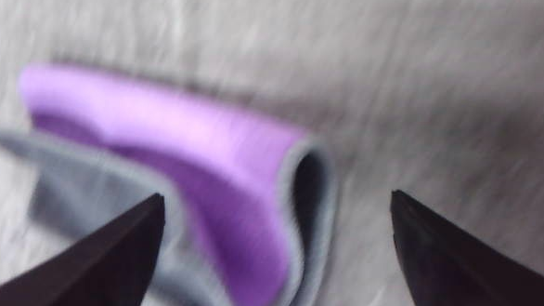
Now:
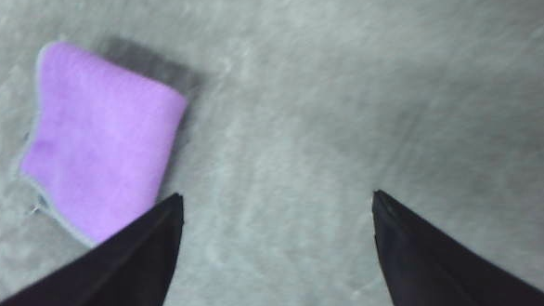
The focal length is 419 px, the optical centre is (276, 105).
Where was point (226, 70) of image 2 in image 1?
[161, 29]
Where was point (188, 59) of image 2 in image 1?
[126, 27]
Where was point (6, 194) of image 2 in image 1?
[26, 211]
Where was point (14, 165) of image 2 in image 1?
[25, 180]
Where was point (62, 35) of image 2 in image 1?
[30, 34]
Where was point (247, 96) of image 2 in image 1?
[185, 58]
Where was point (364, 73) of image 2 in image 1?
out of view
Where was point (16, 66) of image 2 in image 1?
[8, 78]
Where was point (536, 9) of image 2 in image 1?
out of view
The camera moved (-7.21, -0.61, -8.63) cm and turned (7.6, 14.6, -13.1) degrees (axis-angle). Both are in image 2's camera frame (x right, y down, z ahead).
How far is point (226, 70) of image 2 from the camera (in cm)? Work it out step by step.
Same point in image 1: (161, 29)
Lens distortion: small
Corrected for the turn = (161, 29) rotated by (-7.6, -14.6, 13.1) degrees = (56, 41)
Shift in x = 56 - 226 = -170 px
Pixels from centre = 56 - 276 = -220 px
Depth = (focal length · move right - pixels from centre · move ahead) / shift = (419 · (-7.21) - (-220) · (-8.63)) / (-170) = (-3020.99 - 1898.6) / (-170) = -4919.59 / (-170) = 28.9 cm
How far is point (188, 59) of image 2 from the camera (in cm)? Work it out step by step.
Same point in image 1: (126, 27)
Lens distortion: small
Corrected for the turn = (126, 27) rotated by (-7.6, -14.6, 13.1) degrees = (15, 29)
Shift in x = 15 - 188 = -173 px
Pixels from centre = 15 - 276 = -261 px
Depth = (focal length · move right - pixels from centre · move ahead) / shift = (419 · (-7.21) - (-261) · (-8.63)) / (-173) = (-3020.99 - 2252.43) / (-173) = -5273.42 / (-173) = 30.5 cm
